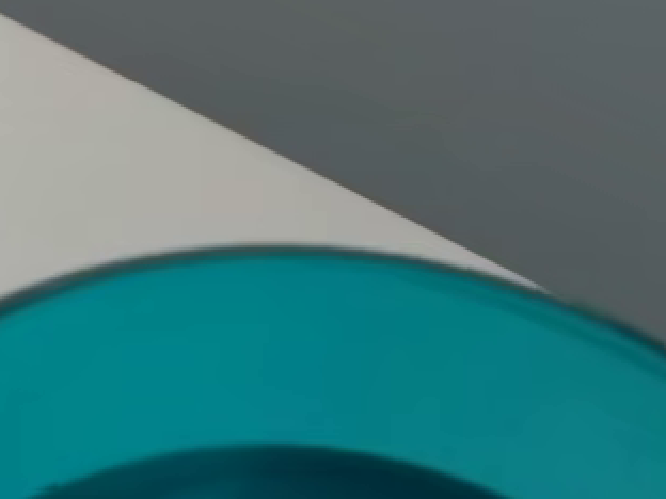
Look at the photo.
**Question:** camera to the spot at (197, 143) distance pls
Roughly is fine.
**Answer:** Looks like 0.27 metres.

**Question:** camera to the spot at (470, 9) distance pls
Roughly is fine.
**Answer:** Looks like 0.39 metres.

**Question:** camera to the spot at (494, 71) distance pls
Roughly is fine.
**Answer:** Looks like 0.39 metres.

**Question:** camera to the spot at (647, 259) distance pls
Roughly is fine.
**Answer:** Looks like 0.40 metres.

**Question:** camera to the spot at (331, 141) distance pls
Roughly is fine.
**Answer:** Looks like 0.44 metres.

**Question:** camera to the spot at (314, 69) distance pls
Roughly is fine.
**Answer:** Looks like 0.43 metres.

